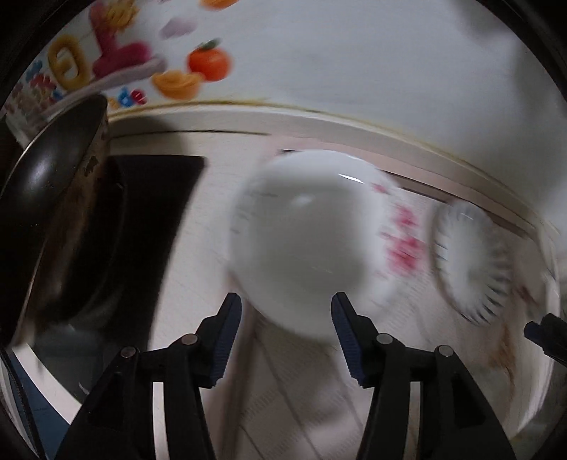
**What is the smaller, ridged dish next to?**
The smaller, ridged dish is next to the large white bowl.

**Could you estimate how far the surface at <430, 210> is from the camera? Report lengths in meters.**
0.280 meters.

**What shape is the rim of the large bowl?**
The rim of the large bowl is round.

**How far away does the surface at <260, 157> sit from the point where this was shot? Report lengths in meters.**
0.293 meters.

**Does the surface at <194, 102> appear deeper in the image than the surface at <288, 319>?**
Yes.

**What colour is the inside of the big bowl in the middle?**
The inside of the big bowl is white.

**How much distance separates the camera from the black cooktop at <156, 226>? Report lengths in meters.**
0.247 meters.

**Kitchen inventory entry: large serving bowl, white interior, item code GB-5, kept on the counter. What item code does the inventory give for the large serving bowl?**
The inventory gives the large serving bowl the item code GB-5.

